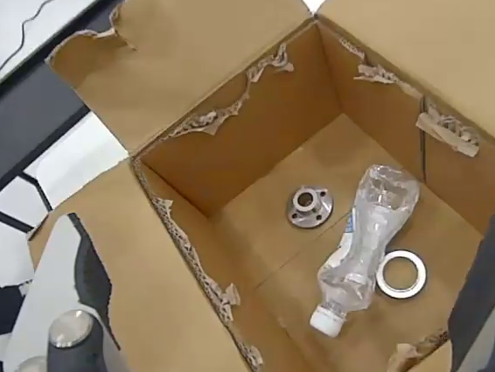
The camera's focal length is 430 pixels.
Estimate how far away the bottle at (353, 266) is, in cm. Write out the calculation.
True size ≈ 17.9 cm
Opposite edges: (323, 333), (398, 169)
Size in the image = √((398 - 323)² + (333 - 169)²) = 180 px
Depth = focal length · true size / size in the image = 430 · 17.9 / 180 = 42.8 cm
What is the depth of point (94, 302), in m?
0.089
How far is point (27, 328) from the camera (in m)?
0.085
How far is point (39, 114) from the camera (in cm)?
103.9
